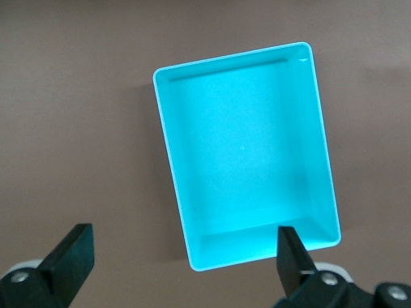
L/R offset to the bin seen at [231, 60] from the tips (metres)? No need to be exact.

Right: 0.05 m.

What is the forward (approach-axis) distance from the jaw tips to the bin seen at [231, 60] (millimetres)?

342 mm.

